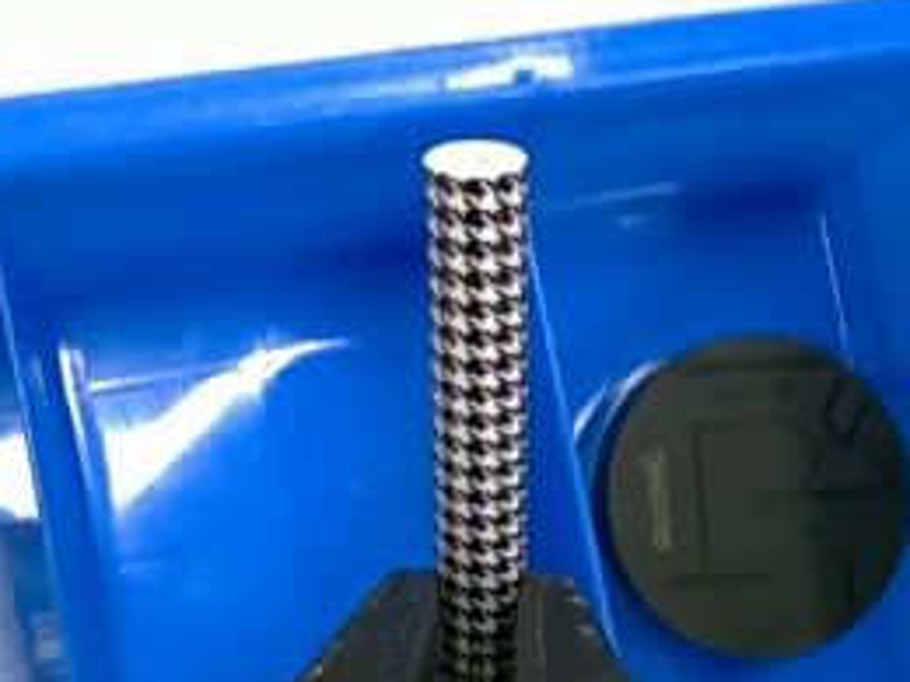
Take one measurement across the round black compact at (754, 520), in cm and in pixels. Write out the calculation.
Real size: about 6.1 cm
Edge pixels: (754, 337), (754, 659)
Size in the image = 659 - 337 = 322 px
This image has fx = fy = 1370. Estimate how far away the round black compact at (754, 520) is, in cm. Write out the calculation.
Distance = focal length * real size / size in the image = 1370 * 6.1 / 322 = 26.0 cm
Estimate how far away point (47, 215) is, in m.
0.210
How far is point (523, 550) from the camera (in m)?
0.138
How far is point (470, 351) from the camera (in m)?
0.127
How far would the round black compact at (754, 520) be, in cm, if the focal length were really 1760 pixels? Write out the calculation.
Distance = focal length * real size / size in the image = 1760 * 6.1 / 322 = 33.3 cm
